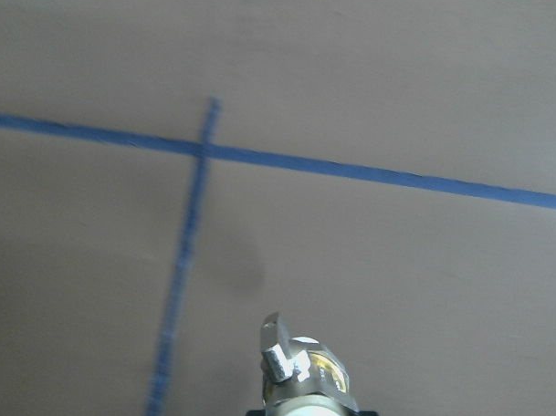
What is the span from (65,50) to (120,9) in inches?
1.91

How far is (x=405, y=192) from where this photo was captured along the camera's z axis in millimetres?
304

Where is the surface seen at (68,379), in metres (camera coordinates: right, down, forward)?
(-0.148, 0.121, 0.301)

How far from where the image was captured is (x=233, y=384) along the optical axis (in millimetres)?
301

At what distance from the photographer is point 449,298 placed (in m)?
0.304

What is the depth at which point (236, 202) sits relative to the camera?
302mm

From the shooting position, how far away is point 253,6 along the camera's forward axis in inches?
11.96

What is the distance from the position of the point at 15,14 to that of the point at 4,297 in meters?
0.202

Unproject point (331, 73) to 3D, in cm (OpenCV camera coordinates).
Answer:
(3.9, -9.6, 30.4)

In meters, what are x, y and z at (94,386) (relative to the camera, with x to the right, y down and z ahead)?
(-0.130, 0.126, 0.301)

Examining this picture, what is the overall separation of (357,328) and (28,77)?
29.4 centimetres

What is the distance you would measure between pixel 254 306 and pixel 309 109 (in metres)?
0.146

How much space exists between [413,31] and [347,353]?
9.29 inches

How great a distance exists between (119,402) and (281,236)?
16.4 centimetres

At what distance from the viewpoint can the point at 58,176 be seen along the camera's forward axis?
0.302 meters

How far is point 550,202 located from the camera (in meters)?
0.305

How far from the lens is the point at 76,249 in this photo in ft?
0.989

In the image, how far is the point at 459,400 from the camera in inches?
11.93
